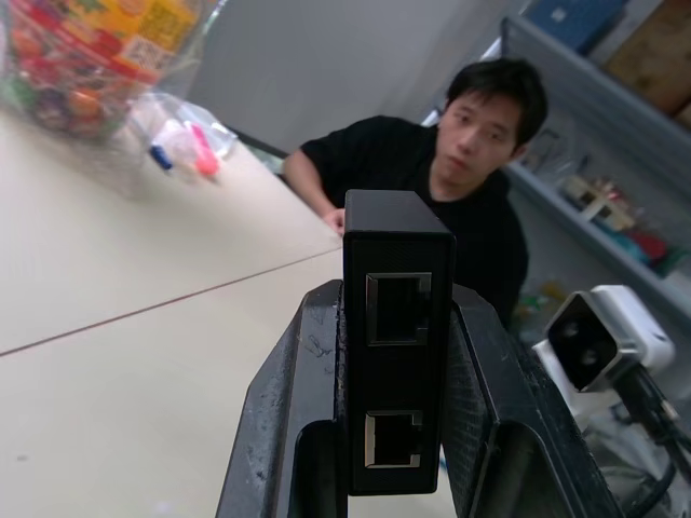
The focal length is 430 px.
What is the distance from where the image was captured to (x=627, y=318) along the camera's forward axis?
7.65 inches

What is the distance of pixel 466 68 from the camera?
0.84 meters

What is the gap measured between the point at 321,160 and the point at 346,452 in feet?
3.09

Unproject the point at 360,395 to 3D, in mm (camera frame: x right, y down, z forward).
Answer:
(3, 26, 81)

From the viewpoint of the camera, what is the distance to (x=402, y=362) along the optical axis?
0.08 metres

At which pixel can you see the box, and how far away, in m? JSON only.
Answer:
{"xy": [396, 345], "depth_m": 0.079}

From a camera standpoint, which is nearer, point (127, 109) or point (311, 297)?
point (311, 297)

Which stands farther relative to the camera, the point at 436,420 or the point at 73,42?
the point at 73,42

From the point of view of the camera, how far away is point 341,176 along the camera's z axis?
970 millimetres

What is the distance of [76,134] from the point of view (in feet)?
1.19

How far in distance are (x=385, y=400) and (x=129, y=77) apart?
384 millimetres

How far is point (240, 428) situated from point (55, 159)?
13.67 inches

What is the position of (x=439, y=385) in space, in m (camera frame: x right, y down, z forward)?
(0.018, 0.024, 0.080)

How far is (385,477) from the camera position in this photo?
3.37 inches

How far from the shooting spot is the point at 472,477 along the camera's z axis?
0.06 m

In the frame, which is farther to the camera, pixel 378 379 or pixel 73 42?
pixel 73 42

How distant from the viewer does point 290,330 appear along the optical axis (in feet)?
0.25

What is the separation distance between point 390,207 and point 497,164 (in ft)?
2.81
